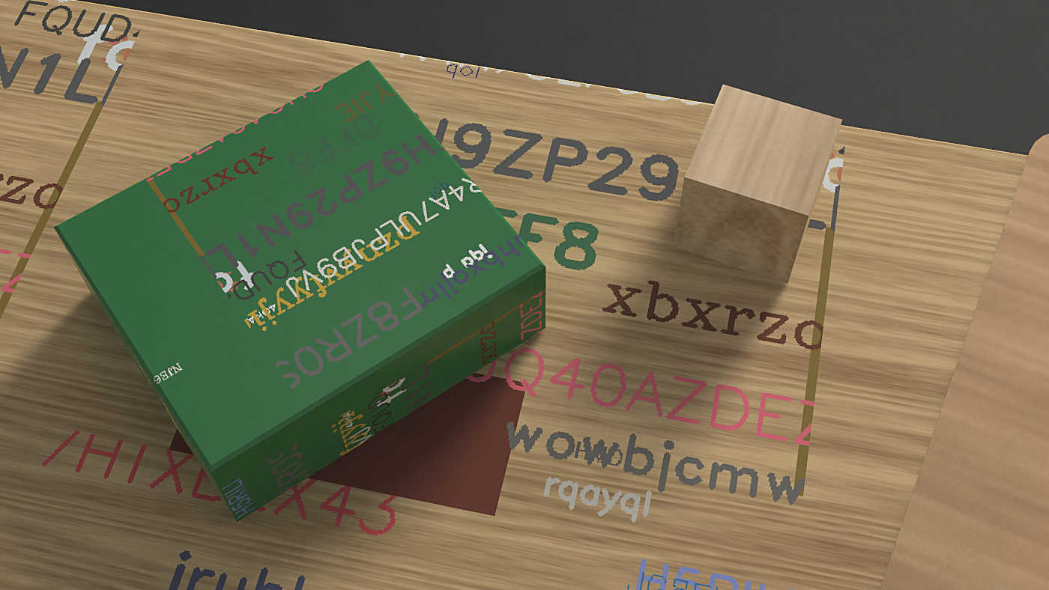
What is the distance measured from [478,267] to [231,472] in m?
0.067

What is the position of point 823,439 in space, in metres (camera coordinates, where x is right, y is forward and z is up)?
(0.066, 0.293, -0.032)

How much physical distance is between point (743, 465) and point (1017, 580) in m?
0.061

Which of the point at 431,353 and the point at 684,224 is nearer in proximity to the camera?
the point at 431,353

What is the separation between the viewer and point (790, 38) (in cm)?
149.2

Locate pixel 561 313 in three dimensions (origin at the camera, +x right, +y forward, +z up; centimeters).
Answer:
(0.9, 31.0, -0.4)

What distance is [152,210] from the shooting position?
29.1cm

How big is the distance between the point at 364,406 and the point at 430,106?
0.096 meters

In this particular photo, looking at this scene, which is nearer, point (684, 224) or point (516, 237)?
point (516, 237)

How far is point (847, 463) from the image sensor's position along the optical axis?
0.290 meters

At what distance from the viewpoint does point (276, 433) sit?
0.265 meters

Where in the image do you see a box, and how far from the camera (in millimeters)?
[306, 283], 281 millimeters

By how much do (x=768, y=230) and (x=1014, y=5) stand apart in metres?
1.353

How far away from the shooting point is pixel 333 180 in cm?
29.5

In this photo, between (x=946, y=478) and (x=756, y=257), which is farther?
(x=756, y=257)

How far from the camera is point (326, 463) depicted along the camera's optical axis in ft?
0.947

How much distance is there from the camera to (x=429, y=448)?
29.2cm

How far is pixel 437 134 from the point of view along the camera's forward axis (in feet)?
1.106
